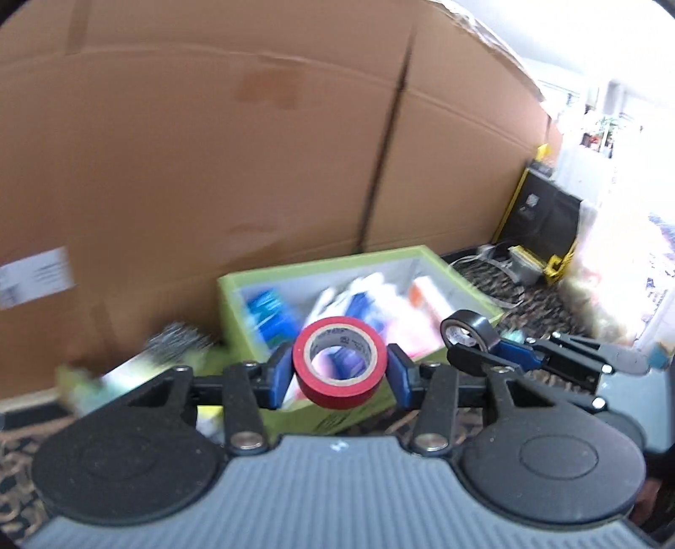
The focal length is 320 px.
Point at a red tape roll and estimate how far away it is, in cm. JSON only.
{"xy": [355, 334], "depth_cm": 14.3}
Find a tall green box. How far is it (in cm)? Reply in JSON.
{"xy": [301, 283], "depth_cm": 36.5}
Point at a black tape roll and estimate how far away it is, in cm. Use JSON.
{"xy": [481, 334], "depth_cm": 22.4}
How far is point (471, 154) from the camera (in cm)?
49.1
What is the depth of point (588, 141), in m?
1.22
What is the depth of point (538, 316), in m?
0.52
